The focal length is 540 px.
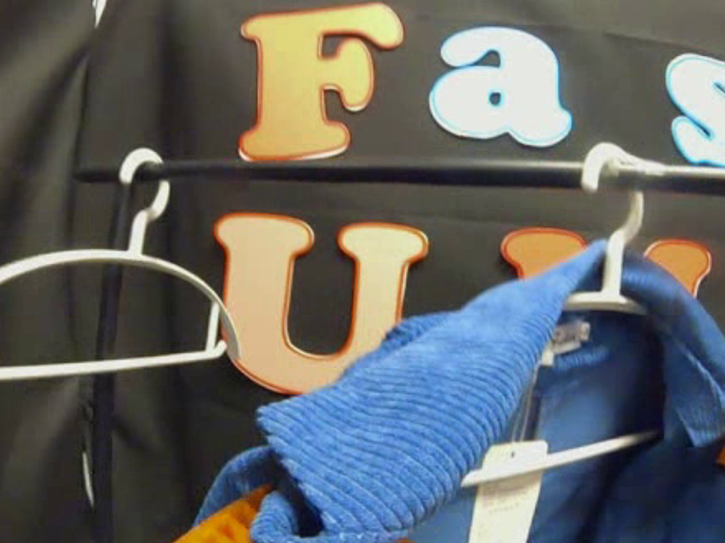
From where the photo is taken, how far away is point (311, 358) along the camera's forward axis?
2.568 feet

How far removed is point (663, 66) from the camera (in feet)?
2.578

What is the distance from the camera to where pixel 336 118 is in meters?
0.802

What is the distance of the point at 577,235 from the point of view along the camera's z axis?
747 millimetres

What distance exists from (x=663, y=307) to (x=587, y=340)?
0.050 metres

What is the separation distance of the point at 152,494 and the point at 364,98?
878mm

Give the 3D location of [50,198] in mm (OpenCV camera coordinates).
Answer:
(-522, -131, 768)

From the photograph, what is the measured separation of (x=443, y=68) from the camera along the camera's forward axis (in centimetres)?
79.9

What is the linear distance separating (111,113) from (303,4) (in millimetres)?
415

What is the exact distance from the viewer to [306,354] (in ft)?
2.567

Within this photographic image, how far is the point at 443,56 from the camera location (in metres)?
0.800

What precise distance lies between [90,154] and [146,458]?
62.7 centimetres

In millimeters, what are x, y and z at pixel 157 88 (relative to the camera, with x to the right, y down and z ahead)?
(-368, -376, 853)

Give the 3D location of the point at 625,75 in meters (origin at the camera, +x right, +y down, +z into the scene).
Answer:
(0.472, -0.374, 0.787)

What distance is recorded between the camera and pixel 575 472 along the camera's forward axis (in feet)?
0.932

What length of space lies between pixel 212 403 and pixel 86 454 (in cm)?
26.8

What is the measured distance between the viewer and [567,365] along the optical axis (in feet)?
0.911

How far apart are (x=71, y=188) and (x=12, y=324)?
29.6 centimetres
